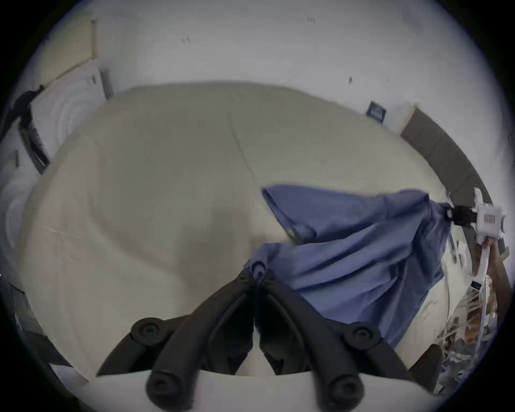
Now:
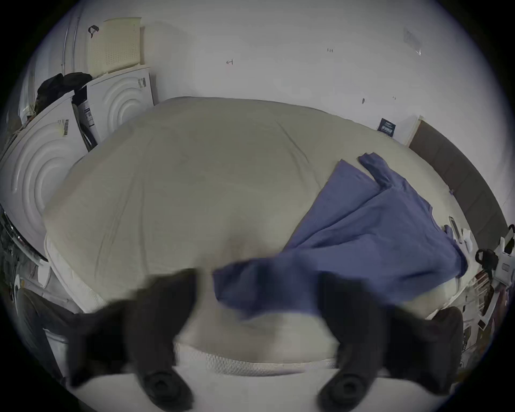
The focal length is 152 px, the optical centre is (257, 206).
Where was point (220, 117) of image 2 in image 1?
[153, 114]
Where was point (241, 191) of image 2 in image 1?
[134, 273]
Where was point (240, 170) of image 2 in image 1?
[137, 226]
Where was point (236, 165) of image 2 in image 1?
[135, 214]
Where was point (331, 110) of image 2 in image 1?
[311, 90]
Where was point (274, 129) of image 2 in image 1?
[217, 125]
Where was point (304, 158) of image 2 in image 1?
[251, 181]
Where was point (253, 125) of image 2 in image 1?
[189, 121]
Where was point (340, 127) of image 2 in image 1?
[321, 112]
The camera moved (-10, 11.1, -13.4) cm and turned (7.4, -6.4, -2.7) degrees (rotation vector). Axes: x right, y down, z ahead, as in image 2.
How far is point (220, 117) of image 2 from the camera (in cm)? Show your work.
Same point in image 1: (153, 114)
Lens distortion: too large to triangulate
Depth ≈ 49.9 cm
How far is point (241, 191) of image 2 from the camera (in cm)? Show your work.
Same point in image 1: (134, 273)
Lens distortion: too large to triangulate
Depth ≈ 26.1 cm
